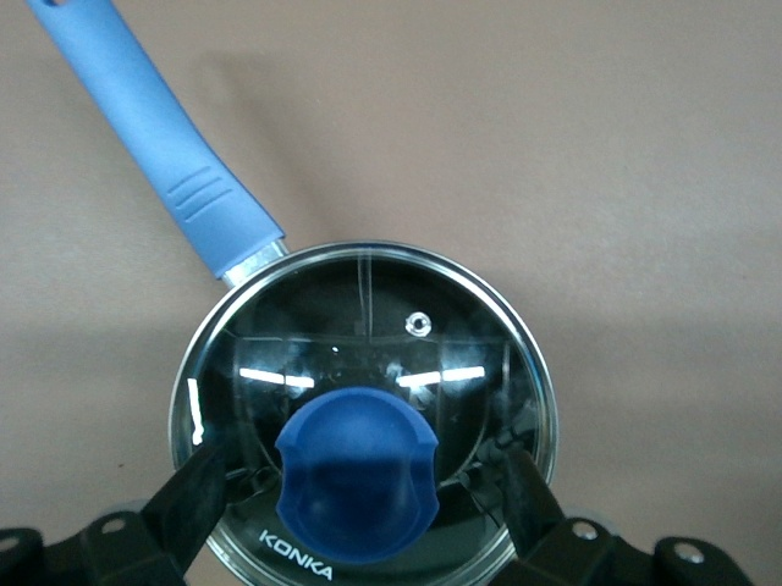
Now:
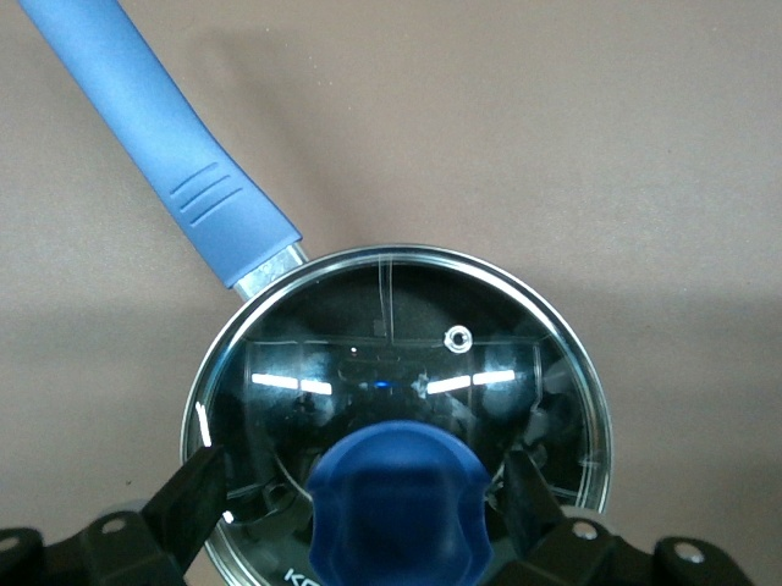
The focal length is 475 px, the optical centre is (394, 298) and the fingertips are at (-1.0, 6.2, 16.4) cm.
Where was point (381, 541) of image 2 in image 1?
[342, 495]
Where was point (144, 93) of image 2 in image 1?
[149, 105]
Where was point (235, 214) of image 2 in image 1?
[225, 212]
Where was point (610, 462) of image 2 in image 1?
[554, 452]
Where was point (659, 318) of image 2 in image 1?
[617, 318]
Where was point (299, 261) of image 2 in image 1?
[281, 255]
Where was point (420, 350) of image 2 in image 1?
[395, 346]
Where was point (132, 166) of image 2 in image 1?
[135, 171]
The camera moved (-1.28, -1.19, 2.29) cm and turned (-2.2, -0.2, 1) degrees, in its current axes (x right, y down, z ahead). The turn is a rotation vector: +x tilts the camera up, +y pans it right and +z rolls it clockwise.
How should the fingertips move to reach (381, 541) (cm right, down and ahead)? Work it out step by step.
Same point in image 1: (342, 495)
Lens distortion: small
Without the rotation = (342, 495) rotated by (2.2, 0.2, -1) degrees = (348, 475)
Disparity in y = 475 − 541 = -66 px
Pixels from centre = 475 − 298 = 177 px
Depth = (focal length × move down − pixels from centre × move ahead) ÷ disparity = (475 × (-1.19) − 177 × 2.29) ÷ (-66) = (-565.25 − 405.33) ÷ (-66) = -970.58 ÷ (-66) = 14.7 cm
Right of the camera = (x − centre x) × depth ÷ focal length = (381 − 394) × 14.7 ÷ 475 = -0.4 cm
Down from the camera = (y − centre y) × depth ÷ focal length = (541 − 298) × 14.7 ÷ 475 = 7.5 cm
Offset = (right, down, depth) − fingertips = (-0.4, 7.5, 14.7) − (-1.0, 6.2, 16.4) = (0.6, 1.3, -1.7) cm
Between the fingers? maybe
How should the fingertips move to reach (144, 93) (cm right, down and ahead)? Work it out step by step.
Same point in image 1: (149, 105)
Lens distortion: small
Without the rotation = (149, 105) rotated by (2.2, 0.2, -1) degrees = (144, 88)
Disparity in y = 88 − 93 = -5 px, too small to triangulate
Depth by eye ≈ 16.6 cm
Right of the camera = (x − centre x) × depth ÷ focal length = (144 − 394) × 16.6 ÷ 475 = -8.7 cm
Down from the camera = (y − centre y) × depth ÷ focal length = (93 − 298) × 16.6 ÷ 475 = -7.2 cm
Offset = (right, down, depth) − fingertips = (-8.7, -7.2, 16.6) − (-1.0, 6.2, 16.4) = (-7.7, -13.4, 0.2) cm
Between the fingers? no
